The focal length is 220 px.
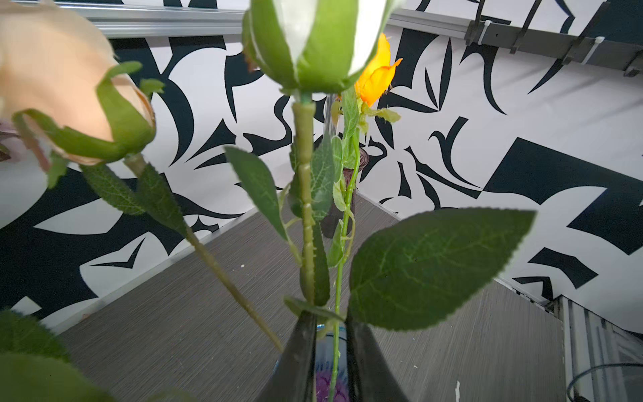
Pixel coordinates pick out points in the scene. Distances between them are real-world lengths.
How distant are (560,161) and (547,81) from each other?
0.486ft

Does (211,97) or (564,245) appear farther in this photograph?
(564,245)

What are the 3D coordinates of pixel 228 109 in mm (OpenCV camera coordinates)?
(-217, -167, 482)

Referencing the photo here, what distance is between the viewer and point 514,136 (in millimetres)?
474

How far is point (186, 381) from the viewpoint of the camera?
352mm

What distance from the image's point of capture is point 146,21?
30.6 centimetres

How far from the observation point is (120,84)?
94 millimetres

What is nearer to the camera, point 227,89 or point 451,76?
point 227,89

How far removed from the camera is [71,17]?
8.5 cm

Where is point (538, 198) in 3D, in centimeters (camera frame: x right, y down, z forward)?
(45.4, 1.4, 49.0)

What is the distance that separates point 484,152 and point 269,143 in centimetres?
53.2

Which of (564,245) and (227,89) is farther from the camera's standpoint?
(564,245)

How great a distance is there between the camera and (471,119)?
1.676 ft

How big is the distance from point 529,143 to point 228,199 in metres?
0.692

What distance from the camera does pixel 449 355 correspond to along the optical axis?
42.1 centimetres

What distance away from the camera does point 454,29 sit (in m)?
0.449

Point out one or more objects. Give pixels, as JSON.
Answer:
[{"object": "thin green stem", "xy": [336, 347]}]

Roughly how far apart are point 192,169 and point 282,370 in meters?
0.508
